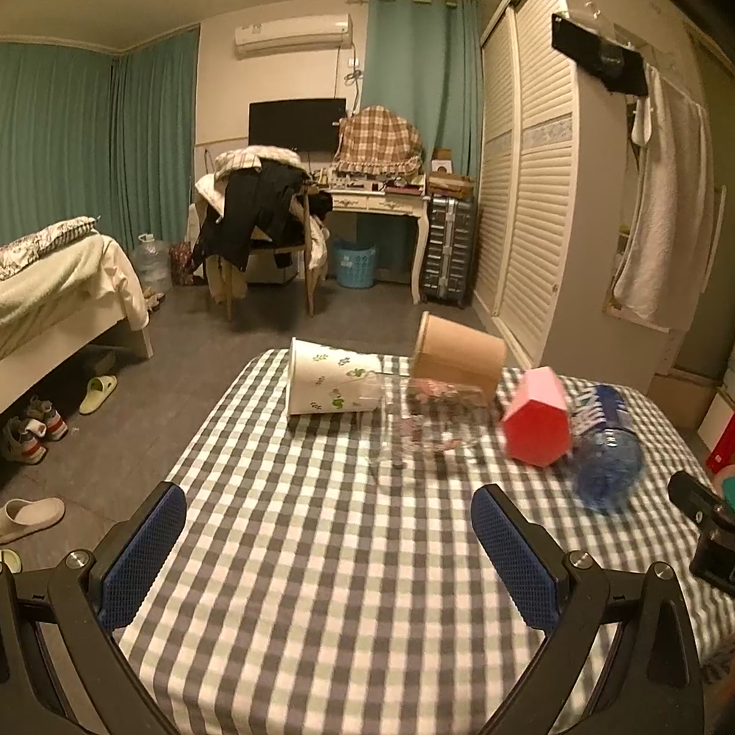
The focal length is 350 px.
Which side edge of the image, left or right, would the blue bottle at column 606, row 442 reach if pushed sideways along the longest route out?
(A) right
(B) left

B

If a vertical crop line were drawn between the white paper cup at column 327, row 379 and the brown paper cup at column 455, row 353, which side, left or right, should you keep to retain the brown paper cup at column 455, row 353?
(A) left
(B) right

B

If this shot were printed on clear film and looked at from the front, would the blue bottle at column 606, row 442 appear on the left or right of the white paper cup at column 327, row 379?
(A) left
(B) right

B

A gripper starting at the camera moves straight at a fixed speed. Which of the blue bottle at column 606, row 442 or the brown paper cup at column 455, row 353 takes more time to reach?
(A) the blue bottle
(B) the brown paper cup

B

If the blue bottle at column 606, row 442 and the brown paper cup at column 455, row 353 were lined up directly in front of the lens without changing how far each is from it, which would be at least partly hidden, the blue bottle at column 606, row 442 or the brown paper cup at column 455, row 353?
(A) the brown paper cup
(B) the blue bottle

A

